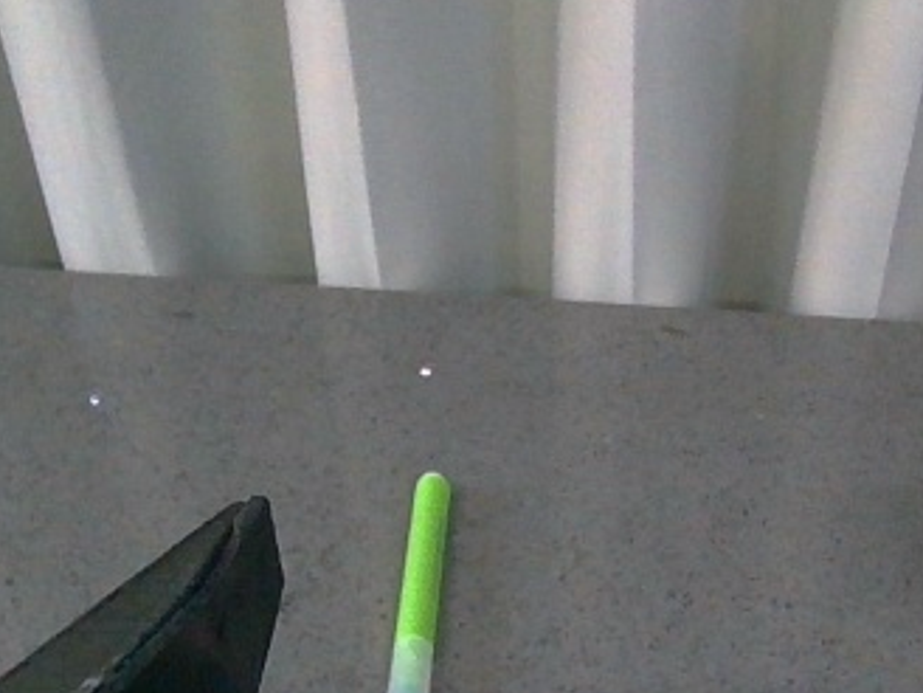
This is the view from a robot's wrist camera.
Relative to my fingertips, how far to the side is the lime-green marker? left 3.5 inches
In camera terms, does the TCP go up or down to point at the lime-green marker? down
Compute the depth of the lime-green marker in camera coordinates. 17.3 inches
